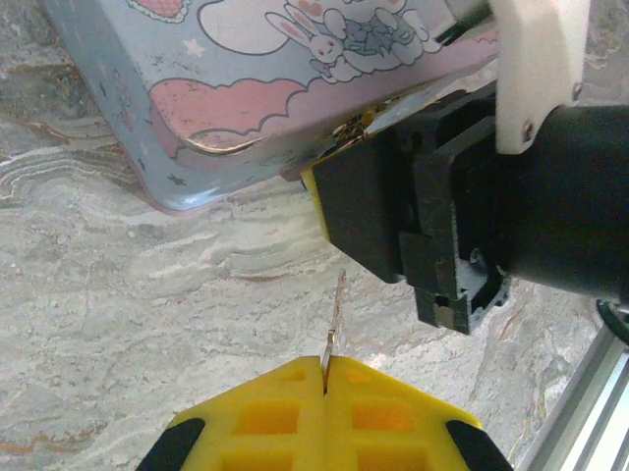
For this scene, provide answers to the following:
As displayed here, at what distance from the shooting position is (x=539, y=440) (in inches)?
9.65

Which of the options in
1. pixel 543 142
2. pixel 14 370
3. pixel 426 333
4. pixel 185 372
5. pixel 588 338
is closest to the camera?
pixel 543 142

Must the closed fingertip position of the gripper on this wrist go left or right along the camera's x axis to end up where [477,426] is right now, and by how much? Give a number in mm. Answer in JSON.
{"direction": "right", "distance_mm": 25}

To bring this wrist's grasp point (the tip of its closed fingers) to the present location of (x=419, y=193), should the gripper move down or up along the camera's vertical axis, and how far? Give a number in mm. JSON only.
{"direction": "up", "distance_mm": 46}

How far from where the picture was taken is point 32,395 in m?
0.134

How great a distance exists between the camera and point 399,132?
0.113 meters

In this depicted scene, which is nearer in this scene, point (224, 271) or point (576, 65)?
point (576, 65)

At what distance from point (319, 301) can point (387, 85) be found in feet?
0.349

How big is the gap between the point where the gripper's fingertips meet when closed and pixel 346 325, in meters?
0.106

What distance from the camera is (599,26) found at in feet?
1.427

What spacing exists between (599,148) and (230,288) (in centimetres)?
14.3

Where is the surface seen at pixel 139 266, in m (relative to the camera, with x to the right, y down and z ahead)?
(-0.075, 0.013, 0.159)

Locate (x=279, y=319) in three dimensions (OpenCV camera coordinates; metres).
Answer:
(-0.019, 0.039, 0.182)

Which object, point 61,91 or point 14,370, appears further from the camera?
point 61,91

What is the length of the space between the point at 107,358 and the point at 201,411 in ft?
0.333

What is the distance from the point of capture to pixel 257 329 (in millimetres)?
176

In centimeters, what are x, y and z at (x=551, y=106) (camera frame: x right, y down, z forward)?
(6.3, -3.5, 10.4)

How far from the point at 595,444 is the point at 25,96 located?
0.390 m

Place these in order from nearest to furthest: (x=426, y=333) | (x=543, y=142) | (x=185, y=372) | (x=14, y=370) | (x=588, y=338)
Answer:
(x=543, y=142)
(x=14, y=370)
(x=185, y=372)
(x=426, y=333)
(x=588, y=338)

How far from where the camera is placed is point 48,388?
136 millimetres

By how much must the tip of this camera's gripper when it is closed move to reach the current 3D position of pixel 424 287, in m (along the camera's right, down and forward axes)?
(0.030, -0.020, 0.022)

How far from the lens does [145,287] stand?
6.22 inches

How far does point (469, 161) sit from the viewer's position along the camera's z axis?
0.315 feet

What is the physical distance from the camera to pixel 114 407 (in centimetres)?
14.4

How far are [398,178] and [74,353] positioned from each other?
13.3cm

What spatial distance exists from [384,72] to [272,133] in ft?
0.179

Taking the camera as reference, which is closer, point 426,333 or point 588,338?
point 426,333
